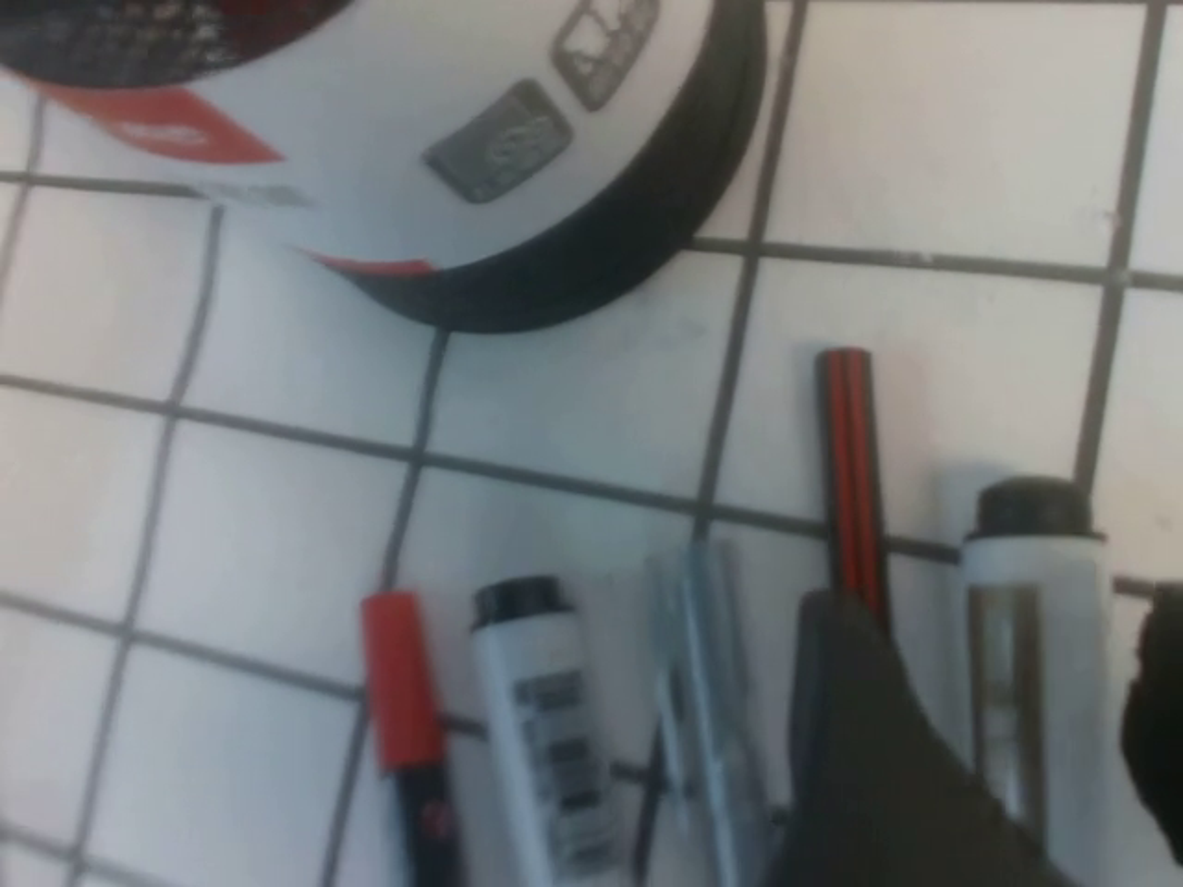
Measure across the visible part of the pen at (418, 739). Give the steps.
Physical size ≈ 1.0 cm
Endpoints: (376, 745), (442, 736)
Size in the image = sqrt((442 - 376)^2 + (745 - 736)^2) = 67 px
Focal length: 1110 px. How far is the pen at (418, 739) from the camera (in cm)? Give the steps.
Distance = focal length * physical size / size in the image = 1110 * 1.0 / 67 = 16.6 cm
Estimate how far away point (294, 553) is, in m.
0.196
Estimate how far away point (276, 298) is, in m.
0.206
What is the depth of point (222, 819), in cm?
19.3
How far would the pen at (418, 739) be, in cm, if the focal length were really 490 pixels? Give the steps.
Distance = focal length * physical size / size in the image = 490 * 1.0 / 67 = 7.3 cm
